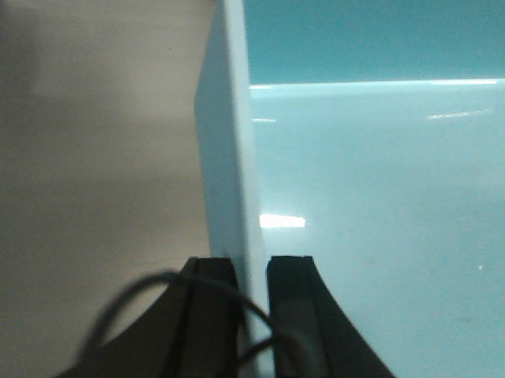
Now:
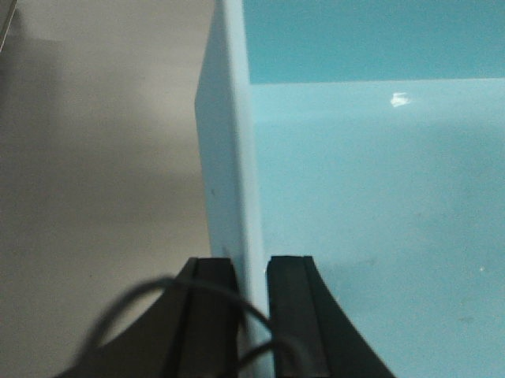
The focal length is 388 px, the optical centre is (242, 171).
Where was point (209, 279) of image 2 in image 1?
[211, 276]
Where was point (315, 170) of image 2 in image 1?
[313, 167]
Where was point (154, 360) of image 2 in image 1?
on the gripper
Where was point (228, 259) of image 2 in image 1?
on the gripper
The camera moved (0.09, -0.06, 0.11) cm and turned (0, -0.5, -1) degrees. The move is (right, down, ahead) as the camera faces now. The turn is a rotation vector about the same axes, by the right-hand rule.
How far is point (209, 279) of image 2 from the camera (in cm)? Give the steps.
Match in image 1: (211, 276)
Lens distortion: small
With the camera's turn undone = (211, 276) rotated by (0, 0.5, 1) degrees = (213, 275)
Disparity in x = 213 - 209 = 4 px, too small to triangulate
Depth by eye: about 9.7 cm
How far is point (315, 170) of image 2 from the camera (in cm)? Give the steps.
Match in image 1: (313, 167)
Lens distortion: small
With the camera's turn undone = (313, 167) rotated by (0, 0.5, 1) degrees = (317, 168)
Disparity in x = 317 - 315 = 2 px, too small to triangulate
Depth by eye: about 19.9 cm
